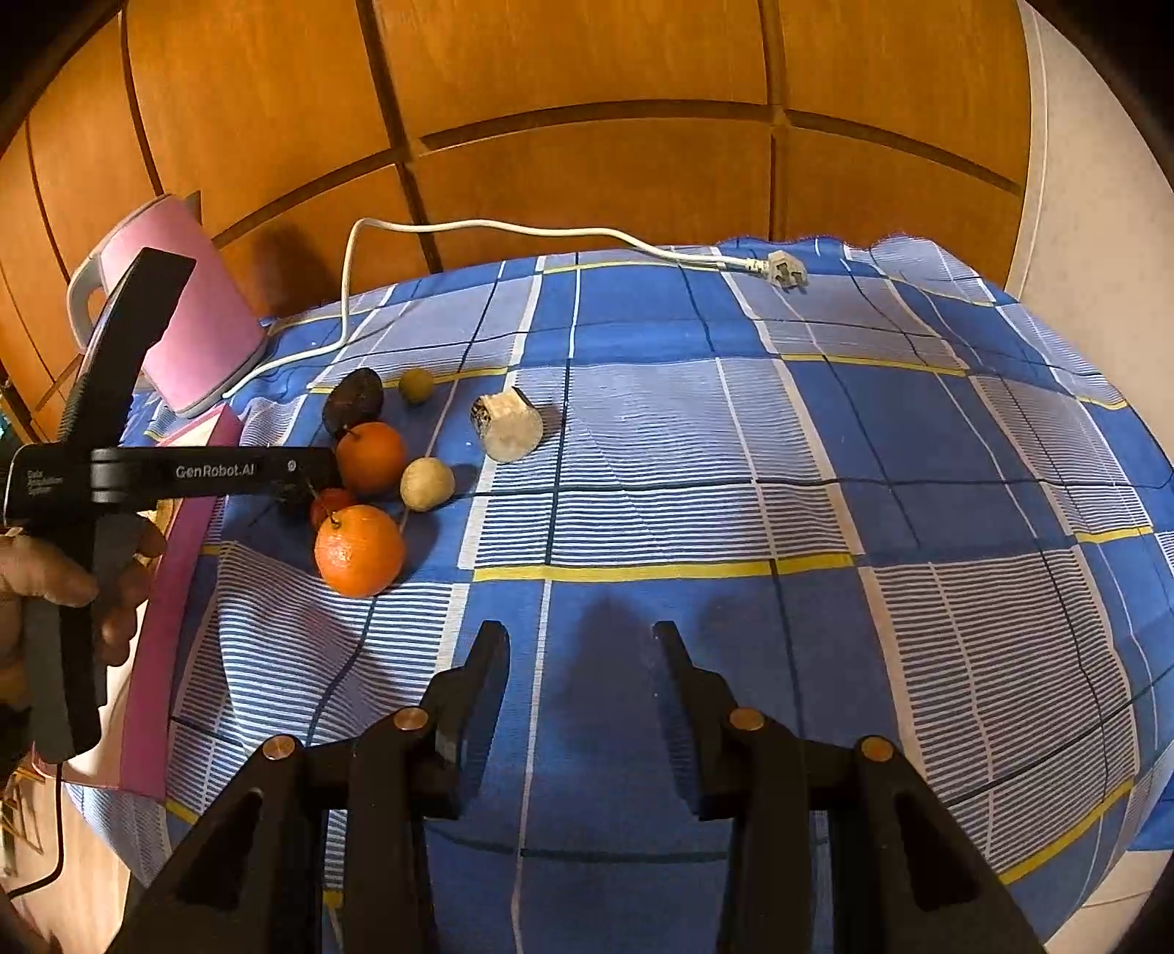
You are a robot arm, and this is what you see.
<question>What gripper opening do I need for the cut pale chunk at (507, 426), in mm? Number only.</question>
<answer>32</answer>
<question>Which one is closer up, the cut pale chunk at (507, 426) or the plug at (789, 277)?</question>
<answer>cut pale chunk</answer>
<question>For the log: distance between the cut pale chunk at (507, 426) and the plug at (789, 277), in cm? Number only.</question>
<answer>28.5</answer>
